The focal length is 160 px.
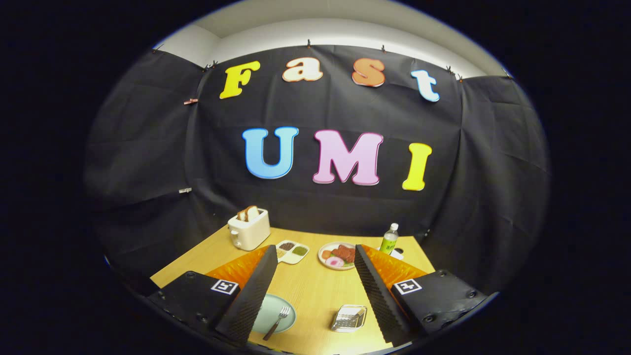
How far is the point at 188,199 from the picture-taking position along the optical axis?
3.100 ft

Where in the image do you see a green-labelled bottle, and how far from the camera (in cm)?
(389, 238), 57.6 cm

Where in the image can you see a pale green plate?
(272, 311)

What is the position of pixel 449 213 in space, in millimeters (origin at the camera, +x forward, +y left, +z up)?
(802, -868, -226)

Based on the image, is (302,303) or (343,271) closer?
(302,303)

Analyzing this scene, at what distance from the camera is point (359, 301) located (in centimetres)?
39.1

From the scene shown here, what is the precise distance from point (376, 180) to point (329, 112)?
498 mm

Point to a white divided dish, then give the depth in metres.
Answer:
(292, 251), 0.690 metres

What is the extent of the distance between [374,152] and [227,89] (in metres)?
1.05

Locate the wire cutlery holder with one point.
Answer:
(349,318)

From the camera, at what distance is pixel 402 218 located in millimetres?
908

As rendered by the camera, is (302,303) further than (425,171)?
No

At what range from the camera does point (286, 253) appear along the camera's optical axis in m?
0.67

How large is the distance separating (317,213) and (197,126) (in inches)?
43.48

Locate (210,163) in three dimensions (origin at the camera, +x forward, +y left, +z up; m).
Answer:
(0.917, 0.744, 0.163)

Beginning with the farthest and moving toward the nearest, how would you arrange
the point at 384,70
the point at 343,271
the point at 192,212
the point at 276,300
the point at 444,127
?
the point at 192,212
the point at 444,127
the point at 384,70
the point at 343,271
the point at 276,300

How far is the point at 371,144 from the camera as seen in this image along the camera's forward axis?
0.80 meters

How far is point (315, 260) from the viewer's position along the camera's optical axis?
65.2 centimetres

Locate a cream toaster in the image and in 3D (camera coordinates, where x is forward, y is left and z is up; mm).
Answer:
[249, 228], at (662, 321, -232)

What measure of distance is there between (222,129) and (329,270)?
1.08 metres

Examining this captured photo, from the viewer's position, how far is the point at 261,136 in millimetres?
839

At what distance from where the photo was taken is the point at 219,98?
0.78m
